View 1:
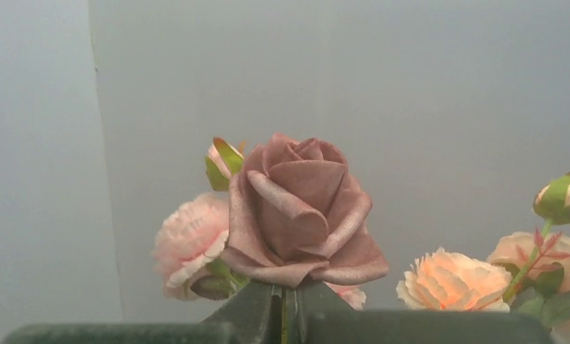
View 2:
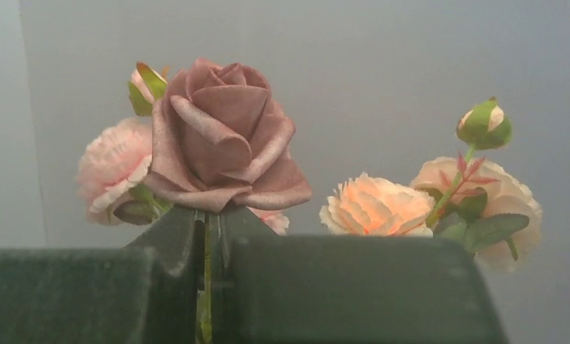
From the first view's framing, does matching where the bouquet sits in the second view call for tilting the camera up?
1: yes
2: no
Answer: 2
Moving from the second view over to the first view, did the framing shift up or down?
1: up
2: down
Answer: 1
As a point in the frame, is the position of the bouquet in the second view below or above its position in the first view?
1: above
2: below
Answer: 1
